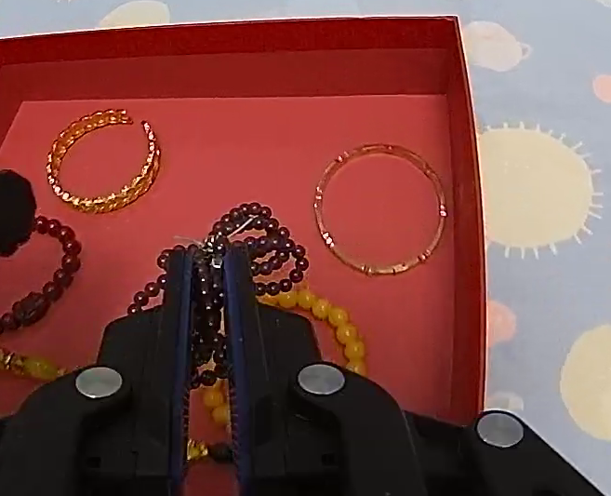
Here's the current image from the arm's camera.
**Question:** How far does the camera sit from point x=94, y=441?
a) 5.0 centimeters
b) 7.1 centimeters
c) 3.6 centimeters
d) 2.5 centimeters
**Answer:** b

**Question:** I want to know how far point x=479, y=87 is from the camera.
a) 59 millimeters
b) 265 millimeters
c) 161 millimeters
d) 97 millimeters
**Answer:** b

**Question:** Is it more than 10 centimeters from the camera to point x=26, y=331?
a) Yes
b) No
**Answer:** a

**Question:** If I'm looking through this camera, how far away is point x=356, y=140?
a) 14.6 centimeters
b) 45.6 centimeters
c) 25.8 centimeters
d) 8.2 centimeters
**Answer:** c

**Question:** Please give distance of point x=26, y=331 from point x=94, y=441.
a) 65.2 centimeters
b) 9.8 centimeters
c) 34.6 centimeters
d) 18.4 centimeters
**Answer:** d

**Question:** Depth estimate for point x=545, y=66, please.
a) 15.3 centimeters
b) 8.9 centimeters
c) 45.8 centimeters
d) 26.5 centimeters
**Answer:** d

